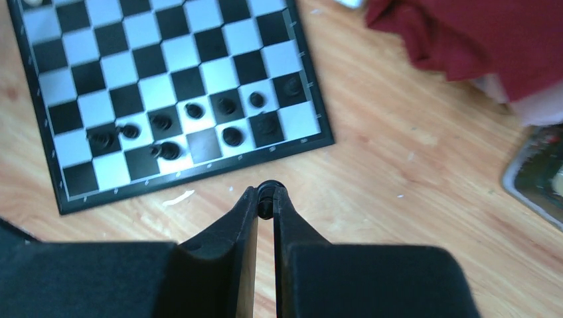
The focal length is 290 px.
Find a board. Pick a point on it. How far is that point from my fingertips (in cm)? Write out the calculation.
Where the fingertips would meet: pixel (267, 194), depth ~ 14.9 cm
Board: pixel (176, 97), depth ~ 27.8 cm
Forward = object depth - fingertip depth = 27.8 - 14.9 = 12.9 cm
Right of the fingertips ~ -9.4 cm
Down from the fingertips ~ -7.8 cm
Total distance = sqrt(forward**2 + right**2 + down**2) = sqrt(12.9**2 + (-9.4)**2 + (-7.8)**2) = 17.8 cm
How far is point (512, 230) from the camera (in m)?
0.292
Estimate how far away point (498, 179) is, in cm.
29.3
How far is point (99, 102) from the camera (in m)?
0.278
